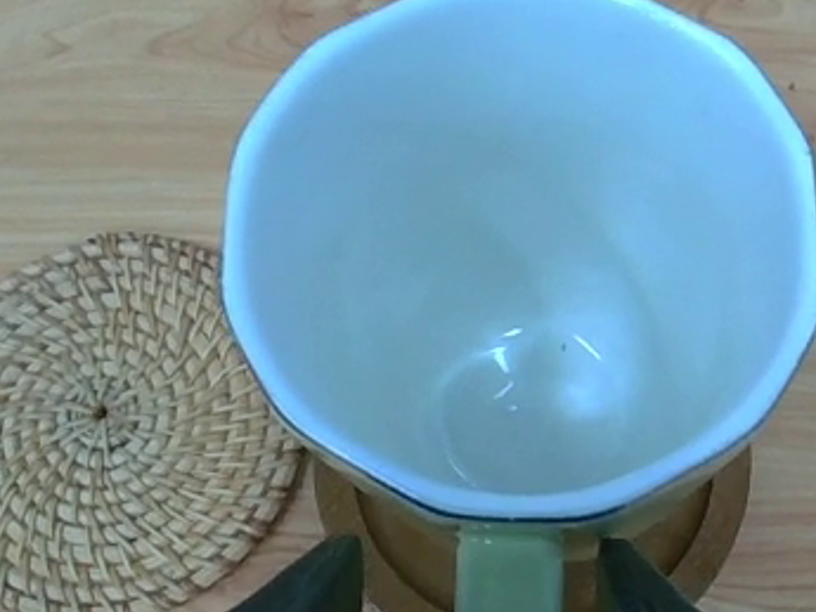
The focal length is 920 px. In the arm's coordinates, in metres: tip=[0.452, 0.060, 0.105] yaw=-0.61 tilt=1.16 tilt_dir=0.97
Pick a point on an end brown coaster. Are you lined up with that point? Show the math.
End brown coaster: pixel (410, 554)
Where the gripper would land, going straight down: (476, 561)
Gap right in the image: about -0.022 m
Gap up in the image: about 0.014 m
Image right, in the arm's axes = (cos(yaw), sin(yaw)) = (cos(-0.61), sin(-0.61)) = (0.820, -0.573)
Image up, in the arm's axes = (-sin(yaw), cos(yaw)) = (0.573, 0.820)
Move = gap right * image right + gap up * image up = -0.022 * (0.820, -0.573) + 0.014 * (0.573, 0.820) = (-0.010, 0.024) m
Goal = tip + move = (0.452, 0.060) + (-0.010, 0.024) = (0.442, 0.084) m
Distance to move = sqrt((-0.010)^2 + 0.024^2) = 0.026 m
Lined up (within 0.02 m)? 0.026 >= 0.02, so no
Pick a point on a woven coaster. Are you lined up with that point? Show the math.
Woven coaster: pixel (105, 459)
Where the gripper would land, going straight down: (476, 561)
Gap right in the image: about -0.104 m
Gap up in the image: about 0.040 m
Image right, in the arm's axes = (cos(yaw), sin(yaw)) = (cos(-0.61), sin(-0.61)) = (0.820, -0.573)
Image up, in the arm's axes = (-sin(yaw), cos(yaw)) = (0.573, 0.820)
Move = gap right * image right + gap up * image up = -0.104 * (0.820, -0.573) + 0.040 * (0.573, 0.820) = (-0.062, 0.092) m
Goal = tip + move = (0.452, 0.060) + (-0.062, 0.092) = (0.390, 0.152) m
Distance to move = sqrt((-0.062)^2 + 0.092^2) = 0.111 m
Lined up (within 0.02 m)? 0.111 >= 0.02, so no
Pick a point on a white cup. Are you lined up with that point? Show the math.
White cup: pixel (526, 239)
Where the gripper would land, going straight down: (476, 561)
Gap right in the image: about 0.009 m
Gap up in the image: about 0.052 m
Image right, in the arm's axes = (cos(yaw), sin(yaw)) = (cos(-0.61), sin(-0.61)) = (0.820, -0.573)
Image up, in the arm's axes = (-sin(yaw), cos(yaw)) = (0.573, 0.820)
Move = gap right * image right + gap up * image up = 0.009 * (0.820, -0.573) + 0.052 * (0.573, 0.820) = (0.037, 0.037) m
Goal = tip + move = (0.452, 0.060) + (0.037, 0.037) = (0.489, 0.097) m
Distance to move = sqrt(0.037^2 + 0.037^2) = 0.052 m
Lined up (within 0.02 m)? 0.052 >= 0.02, so no
